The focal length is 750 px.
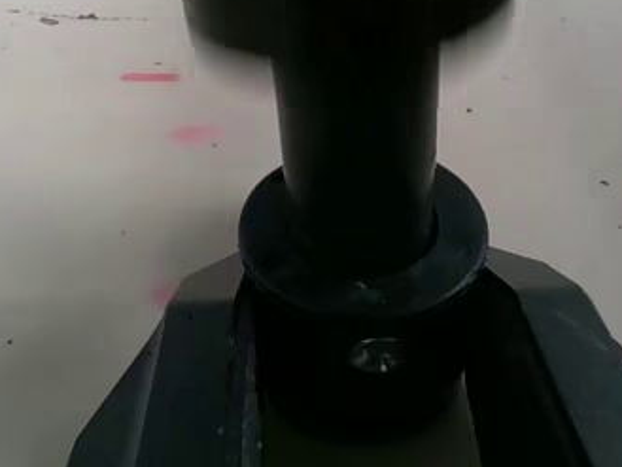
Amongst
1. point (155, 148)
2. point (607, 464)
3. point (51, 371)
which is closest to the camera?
point (607, 464)

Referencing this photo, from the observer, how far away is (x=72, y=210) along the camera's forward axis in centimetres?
11.4

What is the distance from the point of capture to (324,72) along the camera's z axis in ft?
0.208

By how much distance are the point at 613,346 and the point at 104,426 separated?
0.047 metres

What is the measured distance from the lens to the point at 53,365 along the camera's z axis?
0.314ft

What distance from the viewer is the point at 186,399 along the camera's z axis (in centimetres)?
6.6

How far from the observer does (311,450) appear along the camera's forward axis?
9.1 cm

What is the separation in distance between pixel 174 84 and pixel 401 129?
0.079 m

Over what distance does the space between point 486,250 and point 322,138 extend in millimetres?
24

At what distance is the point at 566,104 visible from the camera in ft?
0.454

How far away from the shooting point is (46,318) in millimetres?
101

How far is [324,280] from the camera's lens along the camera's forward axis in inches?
3.05

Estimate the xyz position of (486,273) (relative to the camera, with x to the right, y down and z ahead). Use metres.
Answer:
(0.019, 0.004, 0.084)

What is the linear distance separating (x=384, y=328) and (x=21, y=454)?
0.047 metres

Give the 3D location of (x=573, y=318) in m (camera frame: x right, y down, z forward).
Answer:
(0.025, 0.008, 0.073)

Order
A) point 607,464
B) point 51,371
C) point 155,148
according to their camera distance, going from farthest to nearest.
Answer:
point 155,148 → point 51,371 → point 607,464

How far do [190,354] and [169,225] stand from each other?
0.045 m

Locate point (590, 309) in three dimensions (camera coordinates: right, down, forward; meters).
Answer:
(0.027, 0.007, 0.074)

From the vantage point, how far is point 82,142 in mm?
124

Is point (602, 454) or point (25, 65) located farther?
point (25, 65)

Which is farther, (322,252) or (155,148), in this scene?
(155,148)

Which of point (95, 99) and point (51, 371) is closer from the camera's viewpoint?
point (51, 371)
